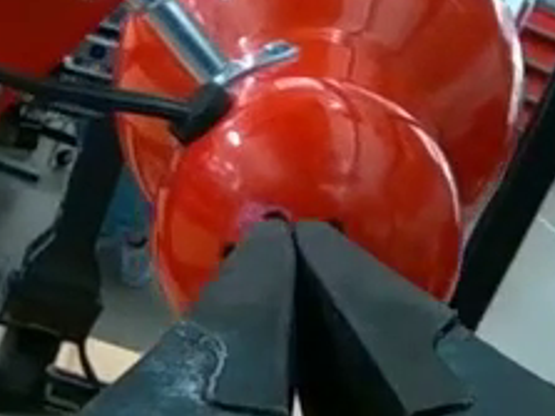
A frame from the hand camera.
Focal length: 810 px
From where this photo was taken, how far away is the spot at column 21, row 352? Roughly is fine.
Roughly 77cm.
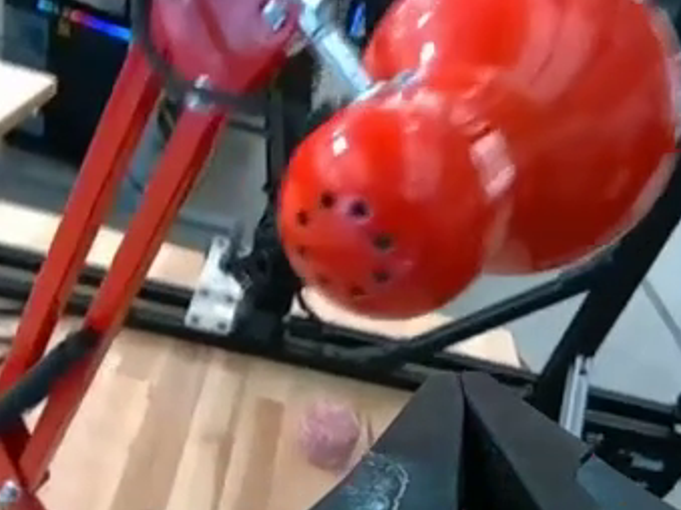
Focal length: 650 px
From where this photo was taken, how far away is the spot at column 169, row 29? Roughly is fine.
Roughly 19cm.
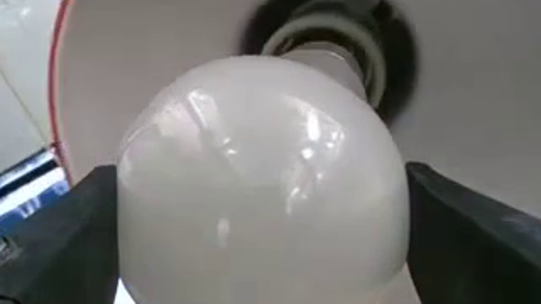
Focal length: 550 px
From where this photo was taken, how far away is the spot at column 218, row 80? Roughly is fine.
Roughly 10cm.
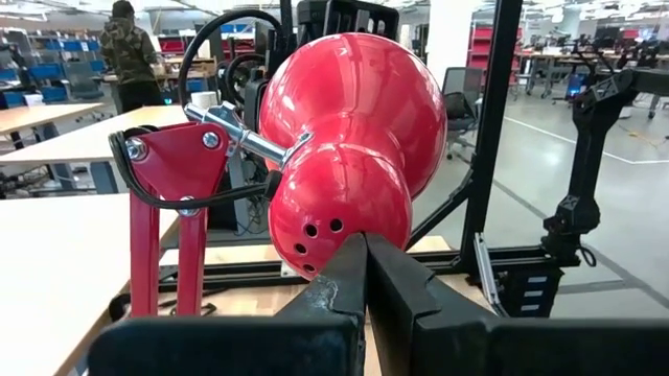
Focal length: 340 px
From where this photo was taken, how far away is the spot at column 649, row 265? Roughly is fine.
Roughly 210cm.
